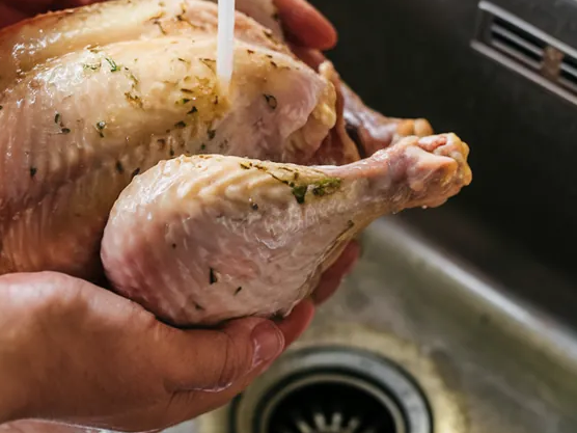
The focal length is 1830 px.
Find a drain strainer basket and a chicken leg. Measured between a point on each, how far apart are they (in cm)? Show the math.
Drain strainer basket: pixel (332, 427), depth ≈ 104.3 cm
Chicken leg: pixel (259, 226), depth ≈ 78.7 cm
Offset across the image ≈ 13.6 cm
Depth offset = 104.3 − 78.7 = 25.6 cm
Straight-line distance = √(offset across the image² + depth offset²) = √(13.6² + 25.6²) = 29.0 cm
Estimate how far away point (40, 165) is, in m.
0.805
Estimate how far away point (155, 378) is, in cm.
78.9
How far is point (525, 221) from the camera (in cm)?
109.0
